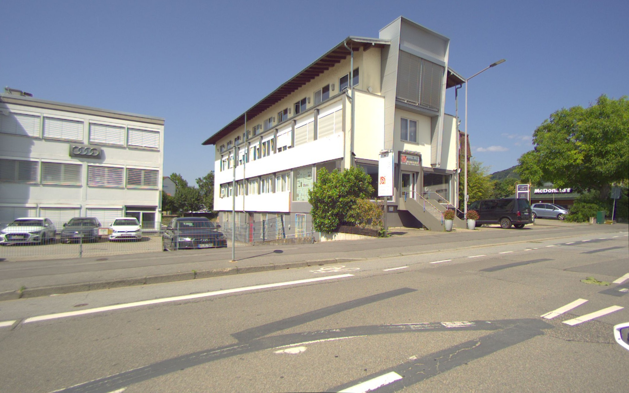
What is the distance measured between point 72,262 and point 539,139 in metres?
38.2

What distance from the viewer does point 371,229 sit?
619 inches

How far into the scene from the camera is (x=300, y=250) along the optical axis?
1051cm

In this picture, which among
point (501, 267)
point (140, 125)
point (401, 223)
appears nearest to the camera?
point (501, 267)

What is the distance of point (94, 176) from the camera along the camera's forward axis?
944 inches

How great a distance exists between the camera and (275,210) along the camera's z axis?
27.9m

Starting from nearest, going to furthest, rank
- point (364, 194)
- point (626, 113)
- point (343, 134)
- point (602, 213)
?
1. point (364, 194)
2. point (343, 134)
3. point (626, 113)
4. point (602, 213)

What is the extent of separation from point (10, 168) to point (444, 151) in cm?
3056

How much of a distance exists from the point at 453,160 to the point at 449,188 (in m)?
2.19

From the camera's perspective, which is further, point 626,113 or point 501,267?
point 626,113

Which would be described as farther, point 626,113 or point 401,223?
point 626,113

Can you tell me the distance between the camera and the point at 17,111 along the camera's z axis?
2168 cm

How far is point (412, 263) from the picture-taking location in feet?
28.3

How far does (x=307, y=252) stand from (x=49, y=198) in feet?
72.7

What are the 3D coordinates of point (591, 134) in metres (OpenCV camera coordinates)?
(23.65, -5.35, 27.82)

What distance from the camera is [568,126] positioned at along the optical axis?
3466cm

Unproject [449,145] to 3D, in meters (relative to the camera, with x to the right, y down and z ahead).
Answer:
(10.37, -4.00, 25.29)

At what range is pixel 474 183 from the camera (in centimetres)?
2692

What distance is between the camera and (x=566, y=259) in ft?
29.3

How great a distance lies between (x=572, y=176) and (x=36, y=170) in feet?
153

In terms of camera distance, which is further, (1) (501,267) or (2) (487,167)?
(2) (487,167)

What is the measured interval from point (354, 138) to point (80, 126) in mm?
19933

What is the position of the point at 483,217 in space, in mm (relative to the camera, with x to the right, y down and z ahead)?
(11617, 1247, 22509)
